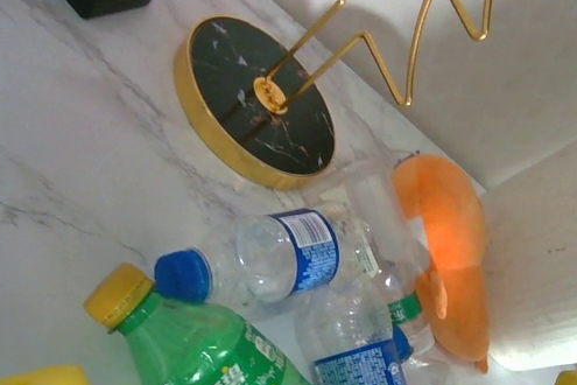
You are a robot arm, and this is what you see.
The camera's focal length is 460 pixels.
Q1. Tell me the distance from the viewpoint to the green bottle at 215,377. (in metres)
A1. 0.209 m

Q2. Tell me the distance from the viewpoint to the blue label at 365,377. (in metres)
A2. 0.285 m

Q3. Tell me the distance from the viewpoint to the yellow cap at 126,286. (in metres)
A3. 0.205 m

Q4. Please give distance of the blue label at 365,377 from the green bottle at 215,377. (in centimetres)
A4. 11.0 cm

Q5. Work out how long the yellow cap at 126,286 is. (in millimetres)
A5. 29 mm

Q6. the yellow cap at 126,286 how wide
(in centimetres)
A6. 1.8 cm

